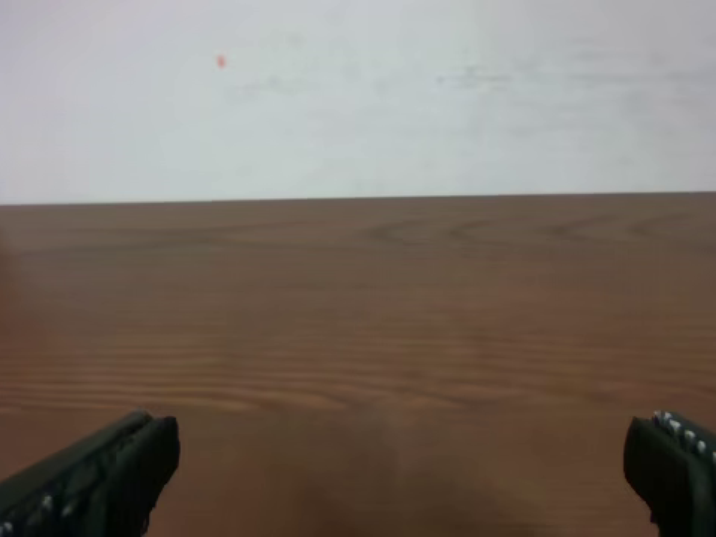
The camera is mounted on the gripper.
which is deeper point (x=648, y=394) or point (x=601, y=199)
Answer: Point (x=601, y=199)
which is deeper point (x=530, y=428) or point (x=501, y=366)
Answer: Point (x=501, y=366)
which is deeper point (x=18, y=123) or point (x=524, y=258)
Answer: Point (x=18, y=123)
Give me the direct distance from point (x=530, y=428) to point (x=648, y=394). Measure in inches.
Answer: 3.5 inches
What's the camera depth reading for point (x=132, y=124) in inches?
Answer: 23.9 inches
Tell me how far it is between point (x=524, y=258) and point (x=132, y=124). Measure in inches.
Answer: 19.0 inches
How much is the distance from point (x=501, y=366) to point (x=601, y=199) in inches?
Answer: 13.4 inches
